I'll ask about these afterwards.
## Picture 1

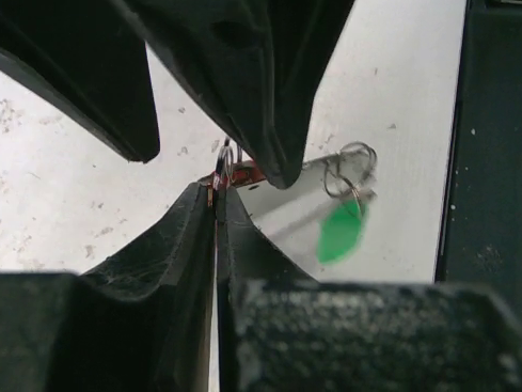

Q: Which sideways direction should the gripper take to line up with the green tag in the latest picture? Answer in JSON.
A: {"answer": "right"}
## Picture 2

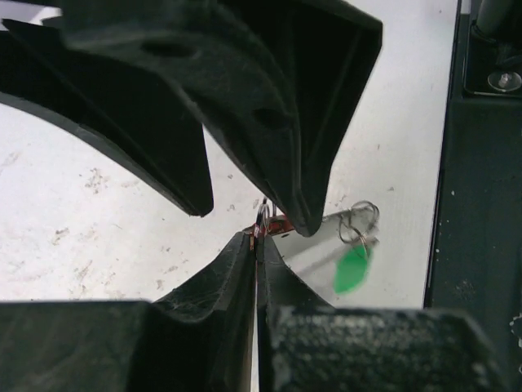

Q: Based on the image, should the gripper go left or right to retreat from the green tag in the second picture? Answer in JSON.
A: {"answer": "left"}
